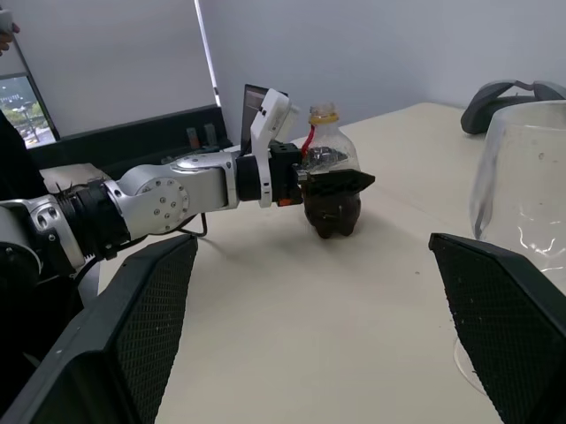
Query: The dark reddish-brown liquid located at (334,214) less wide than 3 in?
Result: Yep
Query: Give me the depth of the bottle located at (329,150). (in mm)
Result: Around 380 mm
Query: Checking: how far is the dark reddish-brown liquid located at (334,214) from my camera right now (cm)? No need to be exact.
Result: Around 40 cm
